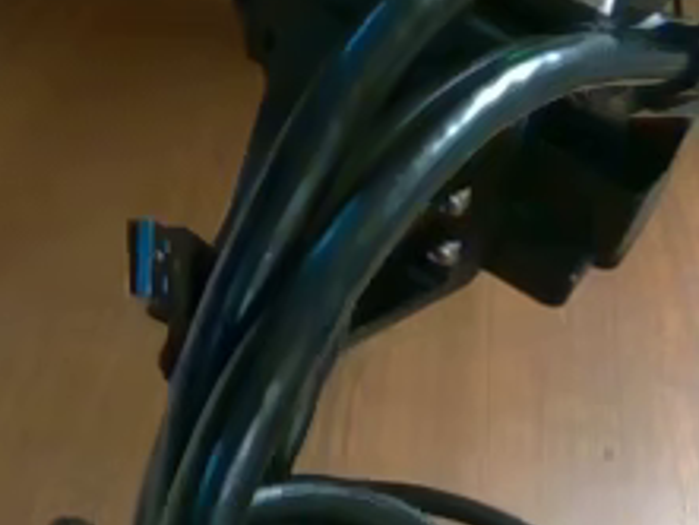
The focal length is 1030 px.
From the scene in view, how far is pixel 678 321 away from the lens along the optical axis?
0.695m

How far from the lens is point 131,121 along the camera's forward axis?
77.7cm

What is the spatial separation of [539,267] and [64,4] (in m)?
0.777

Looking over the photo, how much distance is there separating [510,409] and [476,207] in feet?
1.274

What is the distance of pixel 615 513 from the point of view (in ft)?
1.835

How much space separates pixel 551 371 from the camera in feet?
2.094

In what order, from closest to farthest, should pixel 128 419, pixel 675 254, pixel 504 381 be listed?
pixel 128 419
pixel 504 381
pixel 675 254

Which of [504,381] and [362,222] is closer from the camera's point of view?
[362,222]

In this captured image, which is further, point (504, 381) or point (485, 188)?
point (504, 381)

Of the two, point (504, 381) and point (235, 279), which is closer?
point (235, 279)

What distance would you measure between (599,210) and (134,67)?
0.665 meters

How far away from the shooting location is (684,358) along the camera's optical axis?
2.192 ft

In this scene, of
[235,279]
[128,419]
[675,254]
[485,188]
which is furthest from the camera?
[675,254]

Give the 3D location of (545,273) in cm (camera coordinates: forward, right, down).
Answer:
(24.6, 4.3, 0.2)

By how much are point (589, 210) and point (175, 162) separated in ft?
1.775

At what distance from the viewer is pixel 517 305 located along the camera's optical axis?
682mm

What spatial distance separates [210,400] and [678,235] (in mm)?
721

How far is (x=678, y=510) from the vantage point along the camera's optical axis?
0.570m

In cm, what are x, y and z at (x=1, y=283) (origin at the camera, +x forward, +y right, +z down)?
(60.9, -21.4, 1.3)

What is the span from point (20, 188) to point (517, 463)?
0.369m

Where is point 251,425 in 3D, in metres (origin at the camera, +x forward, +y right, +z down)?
(0.095, -0.009, 0.015)

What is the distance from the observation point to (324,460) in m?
0.548

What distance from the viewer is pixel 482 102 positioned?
109mm
